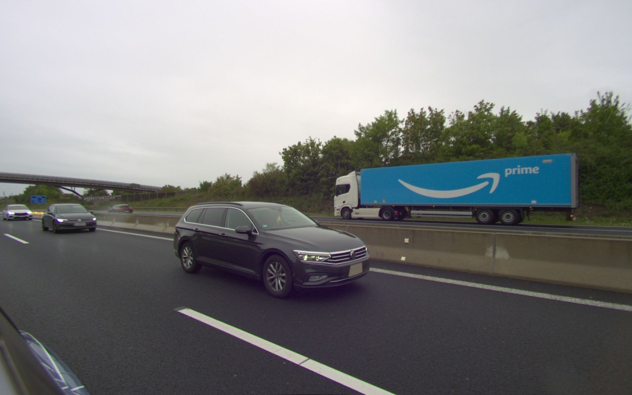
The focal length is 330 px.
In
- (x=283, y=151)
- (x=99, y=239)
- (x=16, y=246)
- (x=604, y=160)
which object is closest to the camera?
(x=16, y=246)

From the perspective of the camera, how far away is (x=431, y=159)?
113ft

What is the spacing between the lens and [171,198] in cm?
7069

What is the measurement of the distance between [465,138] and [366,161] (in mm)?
12268

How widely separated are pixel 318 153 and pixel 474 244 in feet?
122

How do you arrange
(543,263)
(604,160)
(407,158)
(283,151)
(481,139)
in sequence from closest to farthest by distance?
(543,263), (604,160), (481,139), (407,158), (283,151)

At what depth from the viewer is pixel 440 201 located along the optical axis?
22.3 m

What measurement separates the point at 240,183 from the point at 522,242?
57025 millimetres

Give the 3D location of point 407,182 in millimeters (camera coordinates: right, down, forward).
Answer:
(7007, -990, 23884)

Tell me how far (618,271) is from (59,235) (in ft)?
67.5

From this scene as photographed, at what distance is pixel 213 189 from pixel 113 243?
51.4 m

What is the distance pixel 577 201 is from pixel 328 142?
2779 cm

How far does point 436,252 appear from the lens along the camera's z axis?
7.09m

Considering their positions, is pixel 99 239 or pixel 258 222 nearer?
pixel 258 222

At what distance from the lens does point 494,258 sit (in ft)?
20.9

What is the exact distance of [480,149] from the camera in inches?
1189

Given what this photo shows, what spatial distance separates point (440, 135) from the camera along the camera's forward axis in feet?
114

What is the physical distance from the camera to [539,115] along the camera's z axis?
28.9 metres

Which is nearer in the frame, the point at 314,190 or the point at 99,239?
the point at 99,239

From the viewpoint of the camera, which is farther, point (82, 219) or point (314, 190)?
point (314, 190)

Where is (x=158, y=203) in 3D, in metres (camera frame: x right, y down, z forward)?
(-32.81, 1.44, 70.54)

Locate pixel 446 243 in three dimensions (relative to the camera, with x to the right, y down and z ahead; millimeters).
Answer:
(2903, 970, 7044)

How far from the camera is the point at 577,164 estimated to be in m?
17.6
